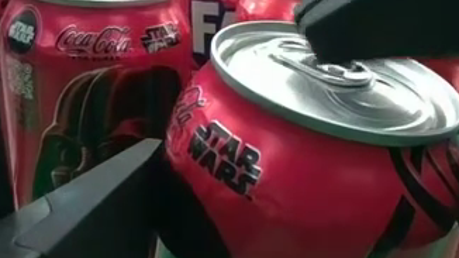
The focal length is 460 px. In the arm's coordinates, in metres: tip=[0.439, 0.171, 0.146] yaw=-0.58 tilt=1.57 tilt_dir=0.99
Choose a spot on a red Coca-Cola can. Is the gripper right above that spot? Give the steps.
Red Coca-Cola can: at (302, 191)
Going straight down, the gripper lands at: (306, 159)
Offset right in the image ≈ -0.005 m
Offset up in the image ≈ -0.031 m
Image right, in the arm's axes = (cos(yaw), sin(yaw)) = (cos(-0.58), sin(-0.58)) = (0.836, -0.548)
Image up, in the arm's axes = (-sin(yaw), cos(yaw)) = (0.548, 0.836)
Move = offset right × image right + offset up × image up = -0.005 × (0.836, -0.548) + (-0.031) × (0.548, 0.836) = (-0.021, -0.023) m
New position = tip + move = (0.439, 0.171) + (-0.021, -0.023) = (0.418, 0.148) m
Distance to move = √((-0.021)² + (-0.023)²) = 0.031 m
Lined up (within 0.02 m)? 0.031 ≥ 0.02, so no
